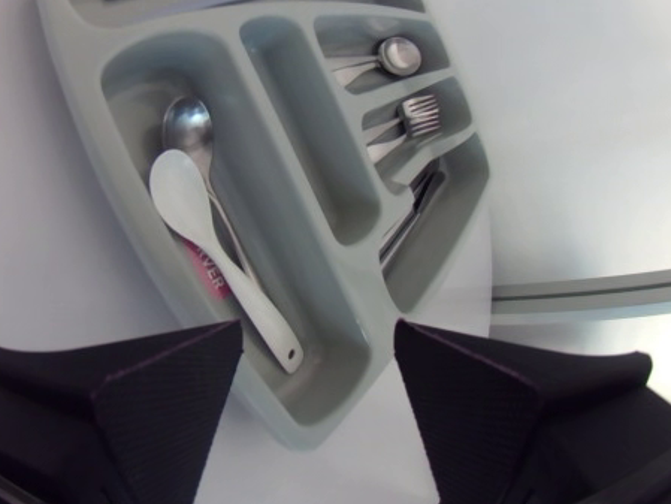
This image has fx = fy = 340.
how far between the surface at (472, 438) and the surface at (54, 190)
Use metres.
roughly 0.159 m
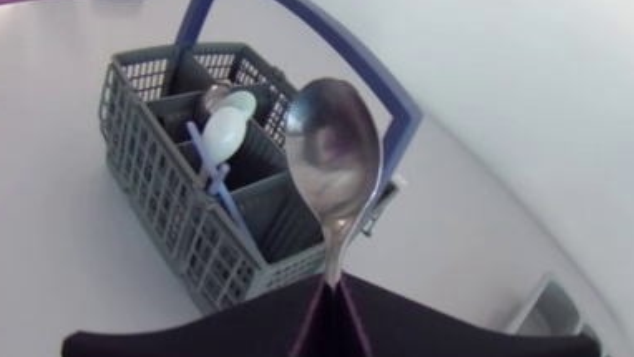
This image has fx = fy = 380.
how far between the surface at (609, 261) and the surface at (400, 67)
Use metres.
roughly 0.613 m
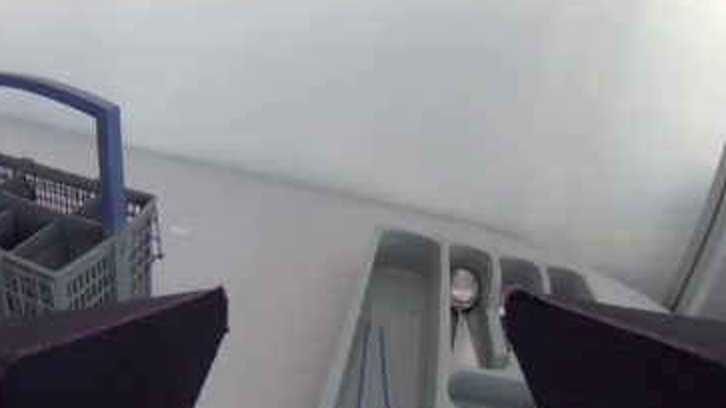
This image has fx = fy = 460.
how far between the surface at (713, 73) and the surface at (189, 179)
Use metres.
roughly 1.027 m
